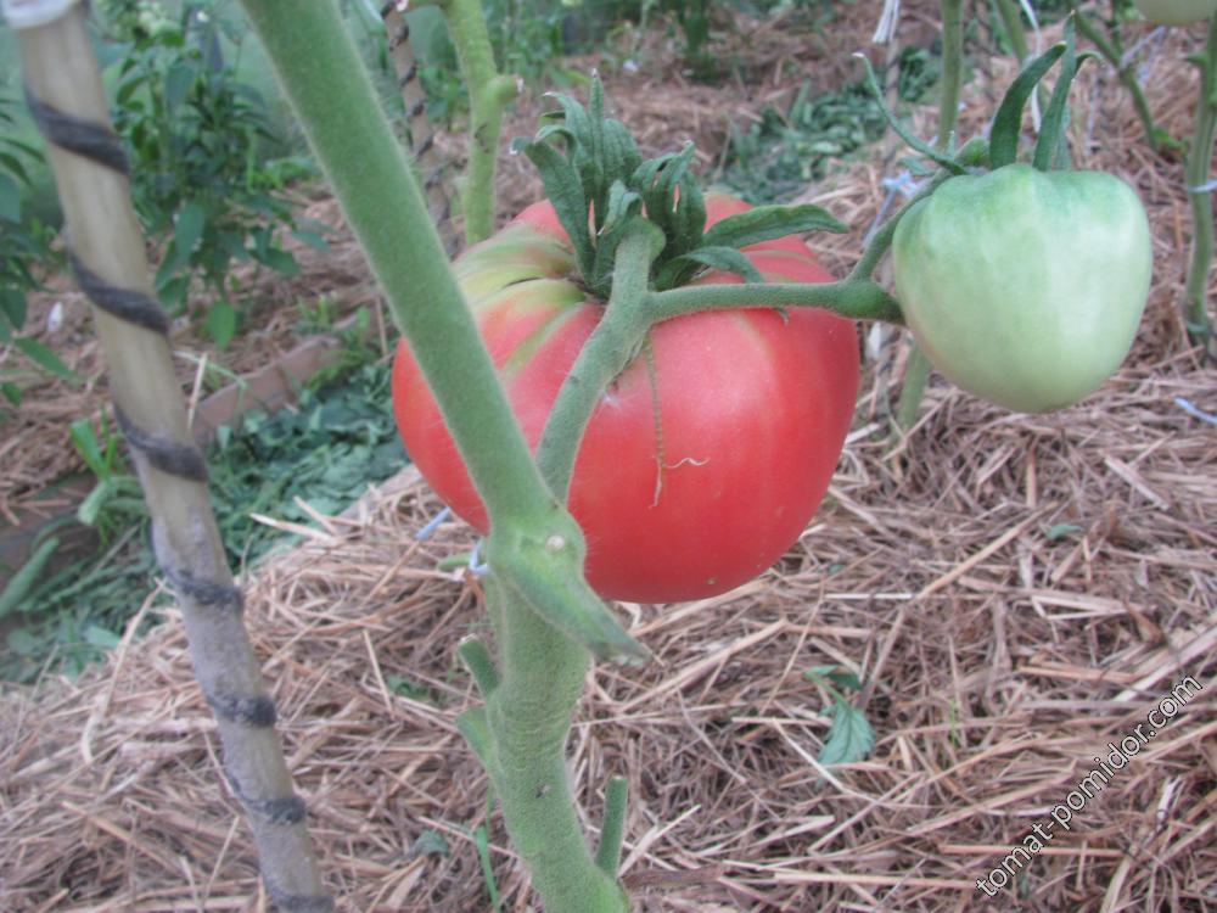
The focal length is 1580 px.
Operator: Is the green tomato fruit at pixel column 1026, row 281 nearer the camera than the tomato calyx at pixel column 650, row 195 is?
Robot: yes
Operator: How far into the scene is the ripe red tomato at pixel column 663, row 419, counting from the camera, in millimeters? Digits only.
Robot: 319
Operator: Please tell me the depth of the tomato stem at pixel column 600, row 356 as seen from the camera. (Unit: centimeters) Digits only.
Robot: 30.1
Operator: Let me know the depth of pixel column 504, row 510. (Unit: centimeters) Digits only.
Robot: 28.0
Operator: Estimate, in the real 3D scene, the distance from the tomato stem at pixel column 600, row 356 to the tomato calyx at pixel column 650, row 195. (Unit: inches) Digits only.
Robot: 2.0
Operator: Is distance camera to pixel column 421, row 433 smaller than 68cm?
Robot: yes
